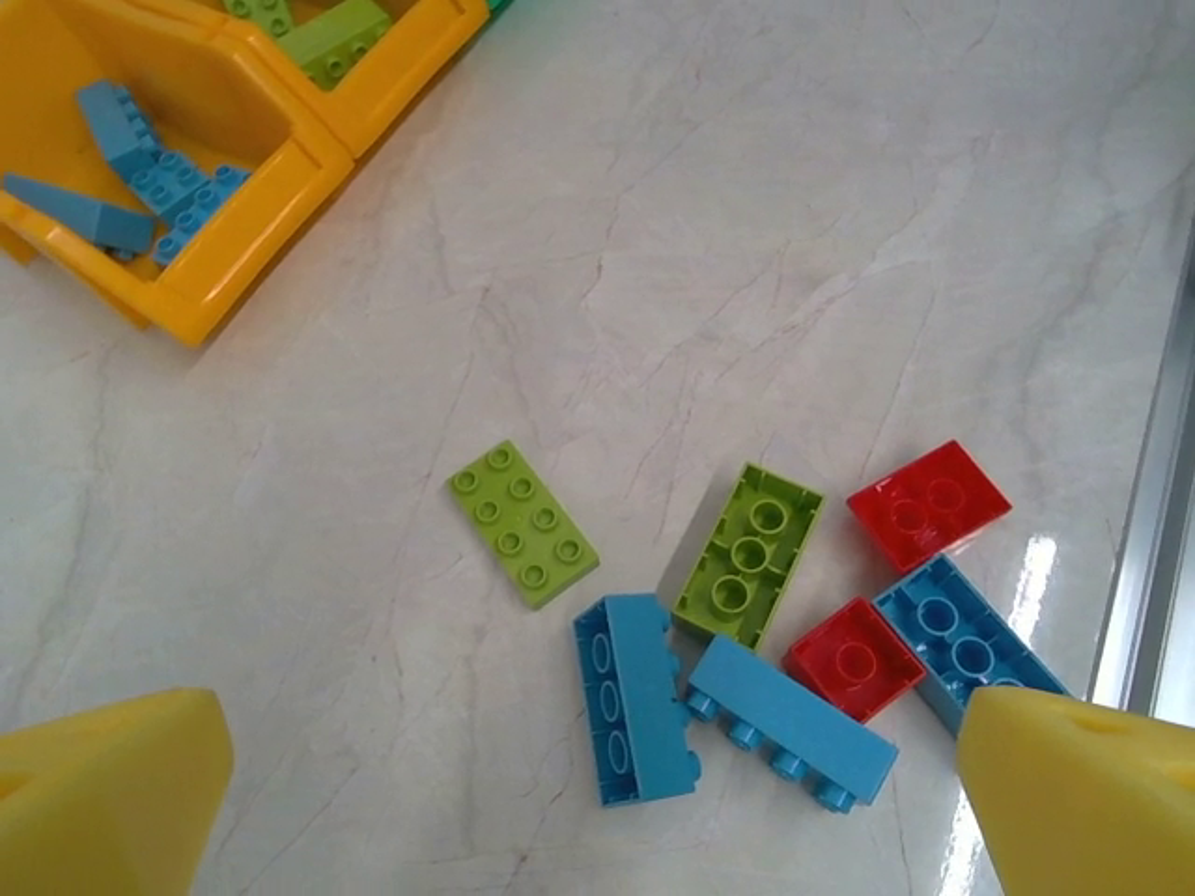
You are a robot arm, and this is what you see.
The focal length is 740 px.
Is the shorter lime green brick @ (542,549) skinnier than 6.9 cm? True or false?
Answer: true
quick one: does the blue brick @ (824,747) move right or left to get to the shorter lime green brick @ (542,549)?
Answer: left
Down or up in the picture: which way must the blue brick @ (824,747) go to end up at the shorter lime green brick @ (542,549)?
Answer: up
